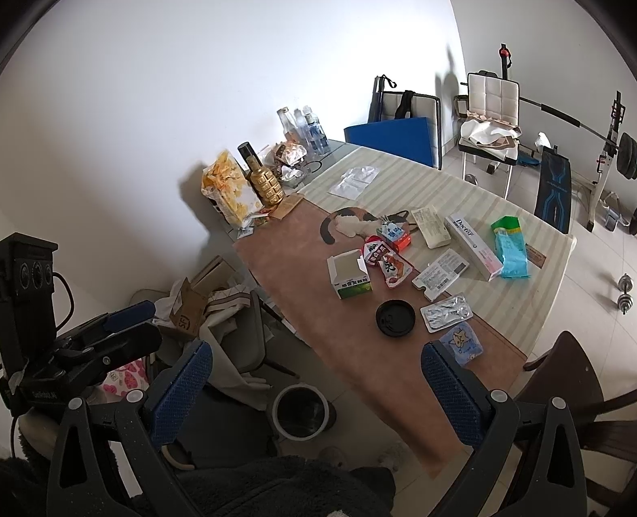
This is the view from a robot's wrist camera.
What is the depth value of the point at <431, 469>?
The point at <431, 469> sits about 311 millimeters away.
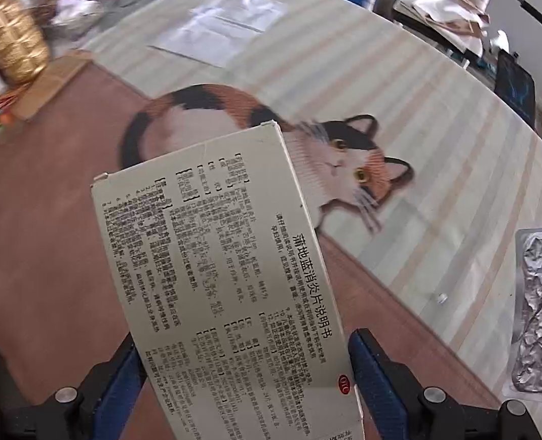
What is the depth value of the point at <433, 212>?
The point at <433, 212> sits about 285 millimeters away.
